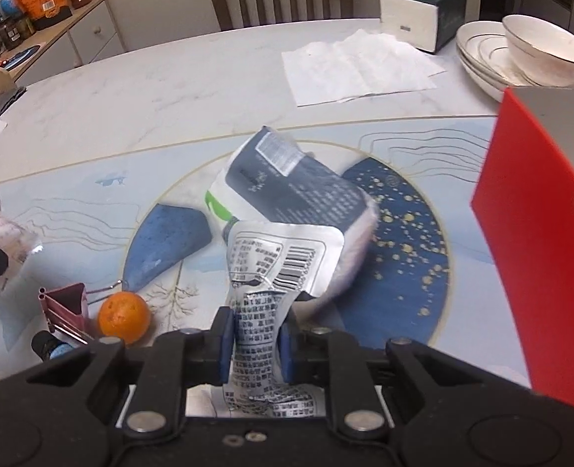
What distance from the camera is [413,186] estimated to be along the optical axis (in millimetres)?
288

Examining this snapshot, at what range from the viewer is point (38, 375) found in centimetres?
6.1

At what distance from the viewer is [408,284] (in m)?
0.23

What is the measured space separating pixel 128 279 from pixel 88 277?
0.04 m

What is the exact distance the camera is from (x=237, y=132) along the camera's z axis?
0.36 meters

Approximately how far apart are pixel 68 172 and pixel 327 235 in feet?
1.13

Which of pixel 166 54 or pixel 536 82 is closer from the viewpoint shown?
pixel 536 82

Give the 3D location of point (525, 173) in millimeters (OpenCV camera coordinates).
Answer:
(141, -34, 183)

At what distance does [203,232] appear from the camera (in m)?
0.28

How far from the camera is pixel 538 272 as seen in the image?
0.585 feet

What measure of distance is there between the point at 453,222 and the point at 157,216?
23.9 centimetres

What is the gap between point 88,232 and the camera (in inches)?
11.73

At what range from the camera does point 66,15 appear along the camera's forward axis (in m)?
0.81

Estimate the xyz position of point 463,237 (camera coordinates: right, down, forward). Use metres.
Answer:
(0.131, 0.004, 0.252)

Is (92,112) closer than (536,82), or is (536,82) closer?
(536,82)

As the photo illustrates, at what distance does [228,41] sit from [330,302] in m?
0.45

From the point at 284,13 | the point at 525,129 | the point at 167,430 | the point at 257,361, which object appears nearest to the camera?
the point at 167,430

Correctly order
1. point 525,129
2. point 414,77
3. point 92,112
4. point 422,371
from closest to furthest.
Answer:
1. point 422,371
2. point 525,129
3. point 414,77
4. point 92,112

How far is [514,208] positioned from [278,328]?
17.0 centimetres

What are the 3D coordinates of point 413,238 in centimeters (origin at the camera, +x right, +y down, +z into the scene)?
(9.2, 0.4, 25.7)

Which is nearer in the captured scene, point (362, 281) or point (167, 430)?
point (167, 430)

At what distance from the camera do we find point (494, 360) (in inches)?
7.63

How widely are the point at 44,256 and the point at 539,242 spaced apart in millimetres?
382
